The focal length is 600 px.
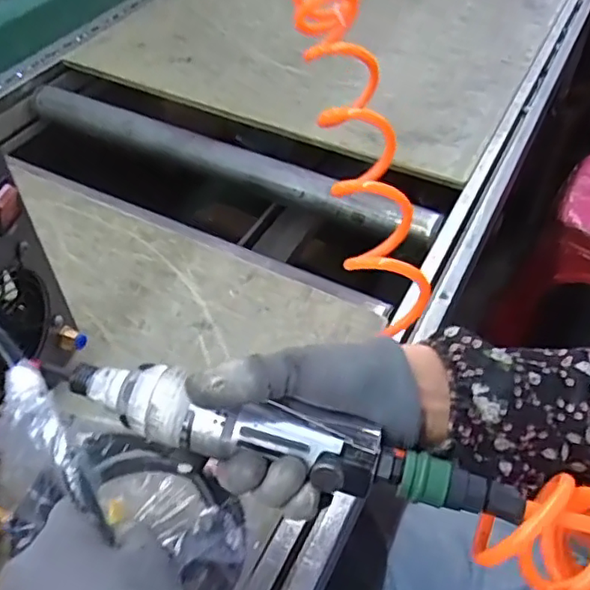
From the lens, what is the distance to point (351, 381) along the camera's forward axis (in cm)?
31.6

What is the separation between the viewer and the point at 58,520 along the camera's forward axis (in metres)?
0.292

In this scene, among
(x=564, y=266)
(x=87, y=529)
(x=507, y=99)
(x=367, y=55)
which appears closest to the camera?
(x=87, y=529)

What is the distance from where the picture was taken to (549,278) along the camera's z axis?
166.0cm

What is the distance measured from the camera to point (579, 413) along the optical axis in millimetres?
353

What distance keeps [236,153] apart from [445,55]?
0.341 meters

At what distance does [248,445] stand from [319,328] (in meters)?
0.236

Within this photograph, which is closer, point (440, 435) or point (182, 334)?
point (440, 435)

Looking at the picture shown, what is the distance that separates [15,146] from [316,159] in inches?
18.04

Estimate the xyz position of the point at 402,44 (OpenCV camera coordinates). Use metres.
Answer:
(0.159, -0.372, 0.889)

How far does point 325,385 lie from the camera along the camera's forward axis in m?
0.314

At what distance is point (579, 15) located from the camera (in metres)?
1.037

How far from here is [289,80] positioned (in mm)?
794

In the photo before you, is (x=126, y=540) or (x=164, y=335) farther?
(x=164, y=335)

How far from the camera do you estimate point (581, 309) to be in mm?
1841

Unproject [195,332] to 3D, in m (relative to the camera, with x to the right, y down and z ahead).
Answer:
(-0.090, 0.034, 0.538)

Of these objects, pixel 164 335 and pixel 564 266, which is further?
pixel 564 266

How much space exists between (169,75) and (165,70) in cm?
1.8

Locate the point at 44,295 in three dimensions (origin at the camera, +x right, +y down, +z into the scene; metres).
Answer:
(-0.188, 0.000, 0.451)

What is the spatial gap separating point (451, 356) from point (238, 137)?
51.0 centimetres

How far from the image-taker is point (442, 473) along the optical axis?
1.028 ft

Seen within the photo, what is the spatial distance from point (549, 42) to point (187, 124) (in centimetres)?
56.7

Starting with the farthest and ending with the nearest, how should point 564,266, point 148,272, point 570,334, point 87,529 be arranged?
point 570,334, point 564,266, point 148,272, point 87,529
